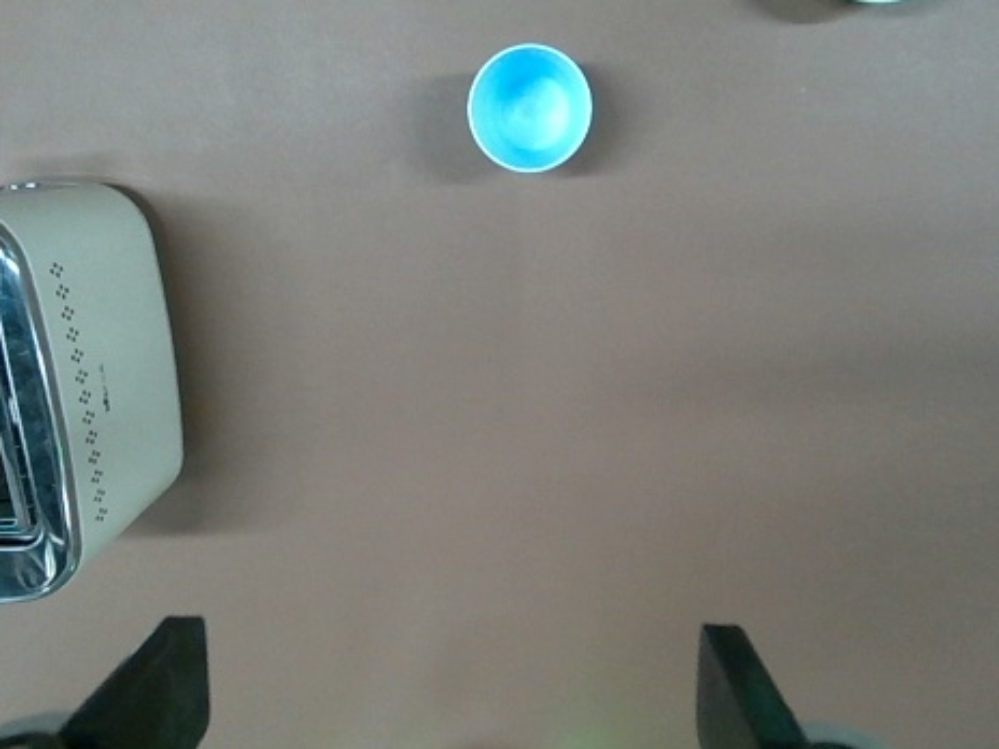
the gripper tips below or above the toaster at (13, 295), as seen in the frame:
below
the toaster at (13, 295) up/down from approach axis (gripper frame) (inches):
3 up
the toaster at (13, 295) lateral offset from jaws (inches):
10 left
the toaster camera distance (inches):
18
